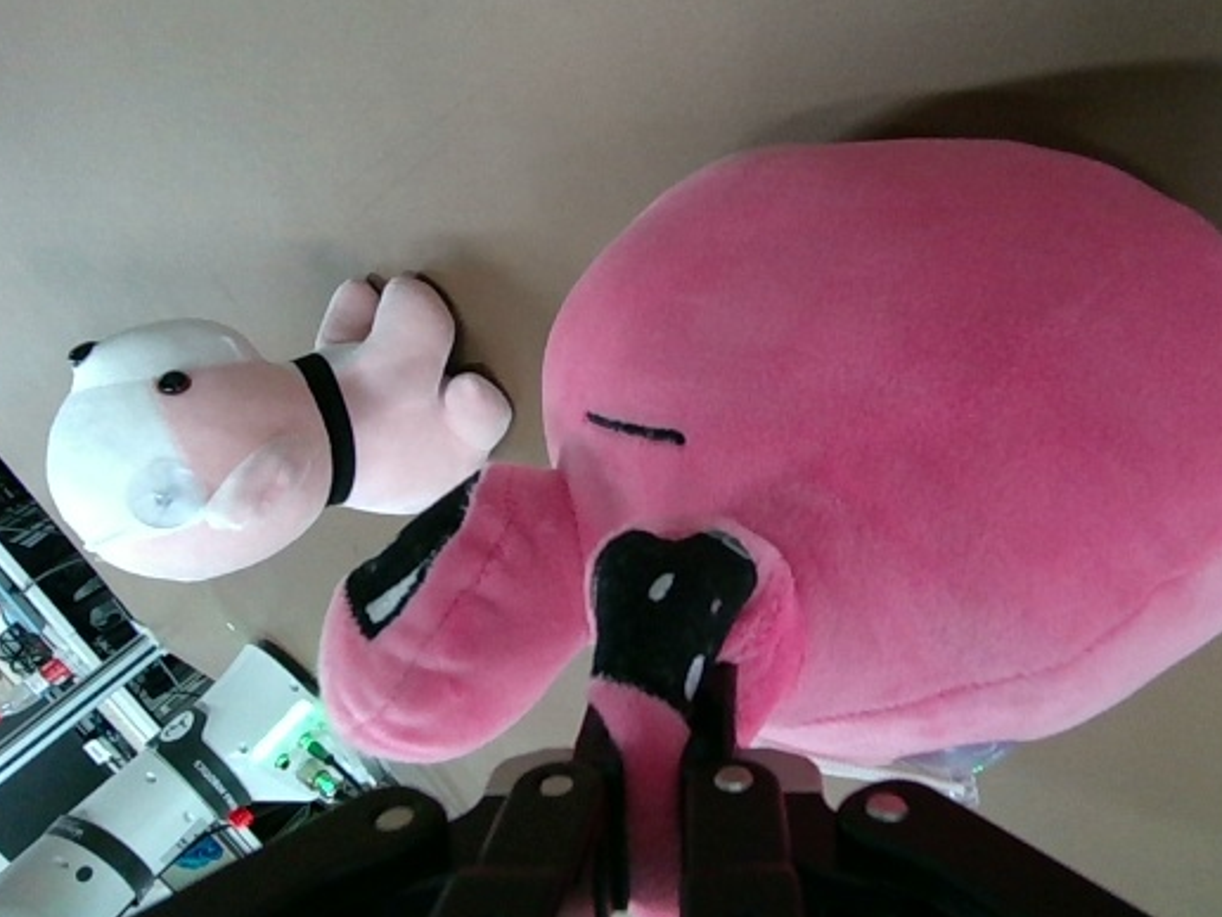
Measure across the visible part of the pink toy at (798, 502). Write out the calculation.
Physical size ≈ 13.8 cm
Endpoints: (653, 207), (921, 751)
Apparent size = √((921 − 653)² + (751 − 207)²) = 606 px
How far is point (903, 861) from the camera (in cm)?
10.0
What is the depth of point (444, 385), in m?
0.453
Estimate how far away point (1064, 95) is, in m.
0.232
